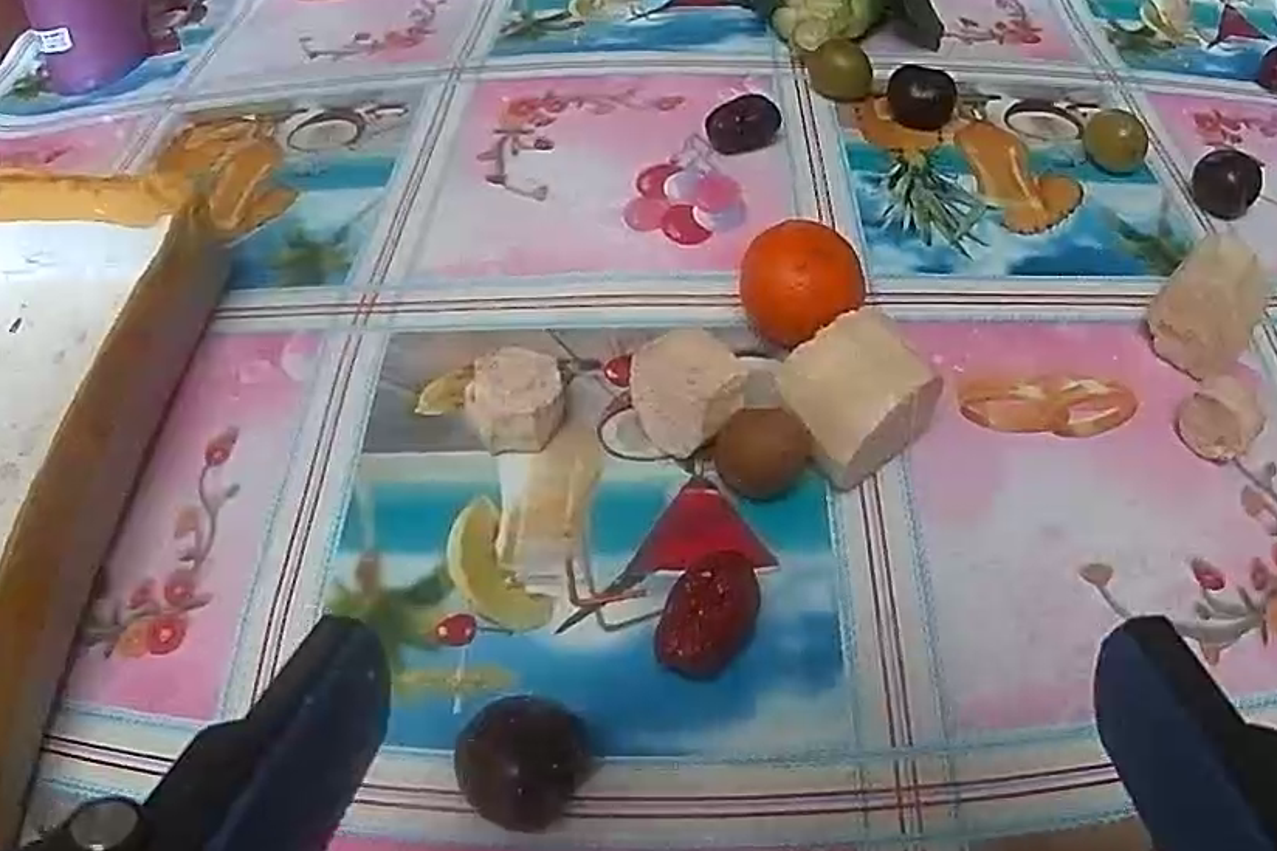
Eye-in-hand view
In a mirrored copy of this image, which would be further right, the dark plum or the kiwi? the dark plum
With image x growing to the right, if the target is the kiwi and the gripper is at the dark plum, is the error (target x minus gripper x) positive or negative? positive
